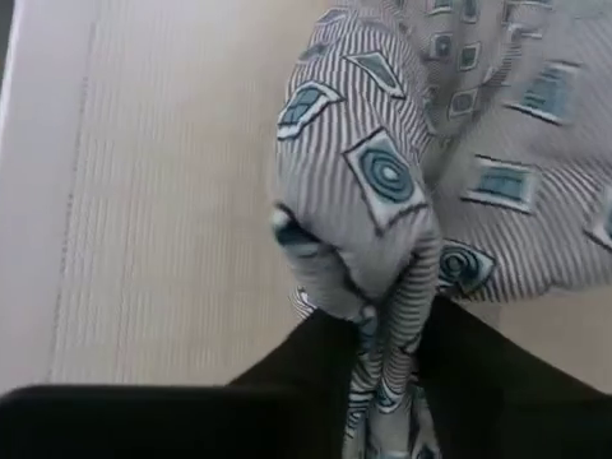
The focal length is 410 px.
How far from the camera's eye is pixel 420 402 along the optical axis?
94 millimetres

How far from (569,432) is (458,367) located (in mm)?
30

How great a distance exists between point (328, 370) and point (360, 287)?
20mm

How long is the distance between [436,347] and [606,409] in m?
0.05

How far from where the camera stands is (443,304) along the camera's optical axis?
9.0 centimetres

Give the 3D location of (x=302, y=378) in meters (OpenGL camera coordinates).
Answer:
(0.000, -0.022, -0.061)

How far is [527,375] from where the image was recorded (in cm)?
5.9

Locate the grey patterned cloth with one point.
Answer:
(379,287)

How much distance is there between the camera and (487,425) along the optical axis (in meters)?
0.06

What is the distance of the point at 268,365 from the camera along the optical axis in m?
0.07

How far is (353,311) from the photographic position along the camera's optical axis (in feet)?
0.27

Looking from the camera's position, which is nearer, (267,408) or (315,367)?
(267,408)

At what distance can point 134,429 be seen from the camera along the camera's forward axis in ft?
0.12

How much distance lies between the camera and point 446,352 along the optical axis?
0.07 meters

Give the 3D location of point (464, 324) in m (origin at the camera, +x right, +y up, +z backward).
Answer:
(0.031, -0.019, -0.079)

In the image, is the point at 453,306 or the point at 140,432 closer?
the point at 140,432

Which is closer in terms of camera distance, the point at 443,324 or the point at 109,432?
the point at 109,432
